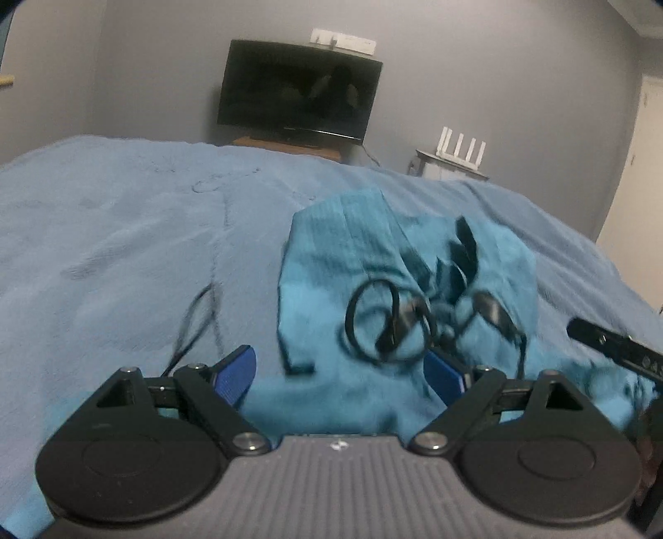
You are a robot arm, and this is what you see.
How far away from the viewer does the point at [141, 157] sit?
0.54m.
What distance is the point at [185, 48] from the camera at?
1.41m.
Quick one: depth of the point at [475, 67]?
1.48m.
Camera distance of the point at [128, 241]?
0.29m.
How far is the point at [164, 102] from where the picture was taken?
1.57m.
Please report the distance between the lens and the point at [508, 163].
1.76m.
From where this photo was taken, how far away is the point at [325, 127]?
1.60m.
